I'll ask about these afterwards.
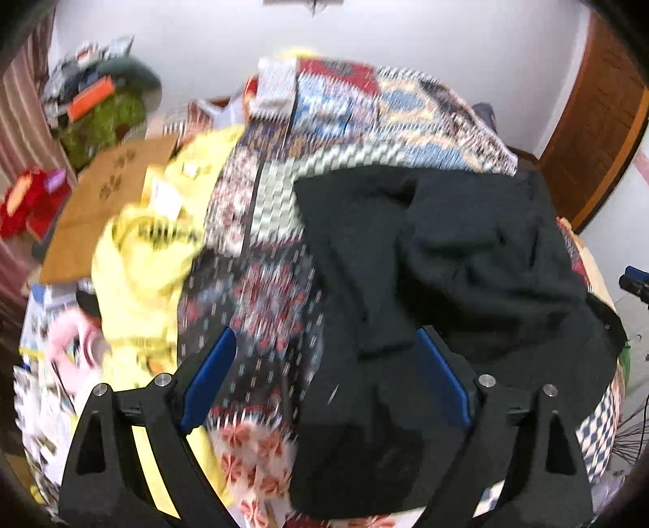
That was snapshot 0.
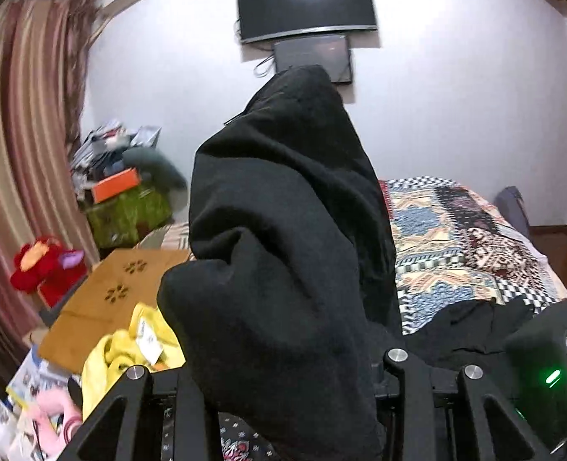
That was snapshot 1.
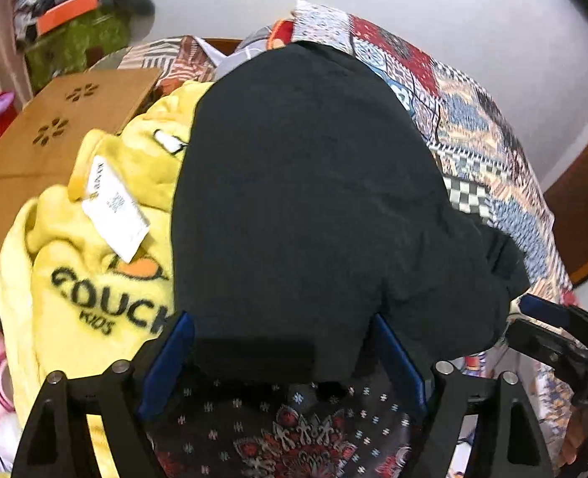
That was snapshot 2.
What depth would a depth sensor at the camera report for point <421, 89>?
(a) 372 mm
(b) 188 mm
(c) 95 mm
a
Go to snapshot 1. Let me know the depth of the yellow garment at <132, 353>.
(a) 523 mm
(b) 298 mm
b
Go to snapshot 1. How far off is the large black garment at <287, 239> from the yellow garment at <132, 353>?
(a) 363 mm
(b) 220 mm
a
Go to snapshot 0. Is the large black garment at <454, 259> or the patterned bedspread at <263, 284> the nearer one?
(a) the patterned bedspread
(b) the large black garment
b
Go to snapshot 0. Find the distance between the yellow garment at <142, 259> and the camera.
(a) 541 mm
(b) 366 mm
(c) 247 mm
c
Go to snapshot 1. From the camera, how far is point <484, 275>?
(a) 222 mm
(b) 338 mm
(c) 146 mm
b
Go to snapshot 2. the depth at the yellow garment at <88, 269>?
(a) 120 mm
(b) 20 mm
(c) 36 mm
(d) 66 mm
a
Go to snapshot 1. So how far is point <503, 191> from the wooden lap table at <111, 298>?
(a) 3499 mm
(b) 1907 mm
b
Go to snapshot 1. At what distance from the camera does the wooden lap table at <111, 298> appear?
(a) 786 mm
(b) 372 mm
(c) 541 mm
c
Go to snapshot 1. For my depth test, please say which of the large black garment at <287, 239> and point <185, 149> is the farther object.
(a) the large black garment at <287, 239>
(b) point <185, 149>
b
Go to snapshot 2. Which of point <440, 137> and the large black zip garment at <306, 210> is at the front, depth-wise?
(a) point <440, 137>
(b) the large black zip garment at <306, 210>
b
